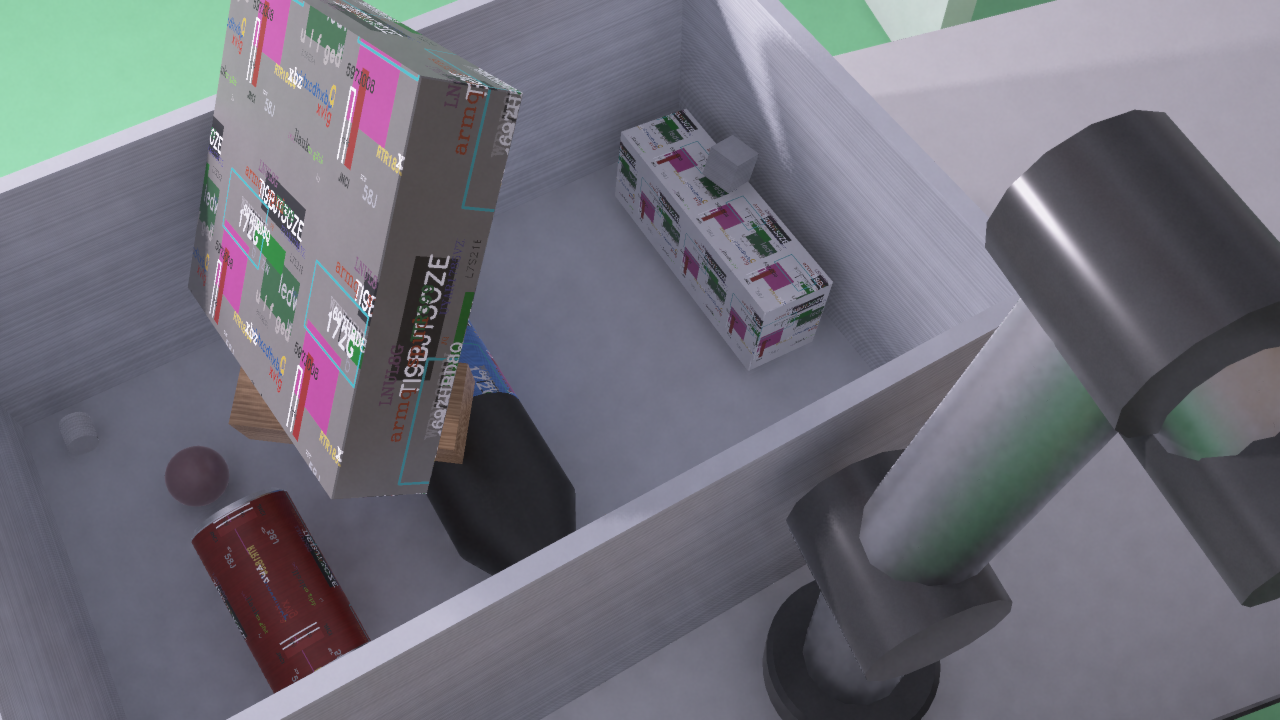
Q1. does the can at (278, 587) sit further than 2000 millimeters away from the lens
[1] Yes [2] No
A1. 2

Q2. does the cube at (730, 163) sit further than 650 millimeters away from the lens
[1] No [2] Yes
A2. 2

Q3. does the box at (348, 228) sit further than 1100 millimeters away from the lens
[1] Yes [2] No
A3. 2

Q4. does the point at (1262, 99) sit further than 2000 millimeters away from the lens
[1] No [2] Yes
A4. 1

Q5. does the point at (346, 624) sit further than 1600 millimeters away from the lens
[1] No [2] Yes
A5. 1

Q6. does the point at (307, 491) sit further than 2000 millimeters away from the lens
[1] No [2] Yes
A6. 1

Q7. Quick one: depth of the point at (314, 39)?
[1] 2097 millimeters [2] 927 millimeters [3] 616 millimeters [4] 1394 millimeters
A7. 3

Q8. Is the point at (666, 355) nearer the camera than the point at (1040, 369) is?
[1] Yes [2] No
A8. 2

